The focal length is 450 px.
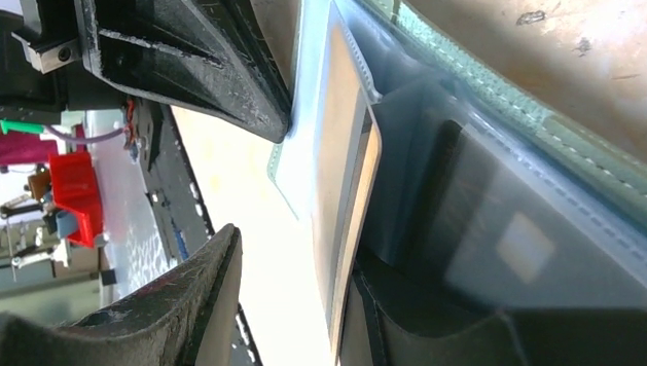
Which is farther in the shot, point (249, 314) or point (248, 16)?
point (249, 314)

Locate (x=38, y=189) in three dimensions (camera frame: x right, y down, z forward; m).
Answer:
(-0.560, 0.013, 0.838)

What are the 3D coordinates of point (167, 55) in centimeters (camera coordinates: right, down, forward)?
(-6.2, -5.1, 17.1)

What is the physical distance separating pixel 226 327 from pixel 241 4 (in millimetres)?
114

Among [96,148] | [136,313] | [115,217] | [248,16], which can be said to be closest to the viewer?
[136,313]

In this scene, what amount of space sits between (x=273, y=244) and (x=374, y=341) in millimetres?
150

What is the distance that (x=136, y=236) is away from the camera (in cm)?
52.7

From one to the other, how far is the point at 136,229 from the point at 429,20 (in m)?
0.487

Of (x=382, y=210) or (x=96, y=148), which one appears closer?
(x=382, y=210)

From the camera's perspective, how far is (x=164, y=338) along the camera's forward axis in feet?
0.201

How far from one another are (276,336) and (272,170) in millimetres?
90

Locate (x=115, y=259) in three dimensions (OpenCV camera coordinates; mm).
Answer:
(-349, 129, 728)

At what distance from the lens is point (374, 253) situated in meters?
0.125

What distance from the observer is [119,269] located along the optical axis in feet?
2.259

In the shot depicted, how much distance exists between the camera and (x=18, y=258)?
277.0 centimetres

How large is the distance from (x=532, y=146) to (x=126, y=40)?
0.153 m

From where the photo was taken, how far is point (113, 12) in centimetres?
16.0

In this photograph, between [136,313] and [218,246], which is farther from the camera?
[218,246]

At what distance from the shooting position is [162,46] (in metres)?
0.160

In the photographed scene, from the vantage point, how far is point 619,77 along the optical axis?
0.081 meters

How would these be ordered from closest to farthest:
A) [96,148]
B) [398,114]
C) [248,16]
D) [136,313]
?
[136,313] < [398,114] < [248,16] < [96,148]

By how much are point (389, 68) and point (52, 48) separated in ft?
0.424

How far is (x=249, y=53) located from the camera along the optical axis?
158 millimetres
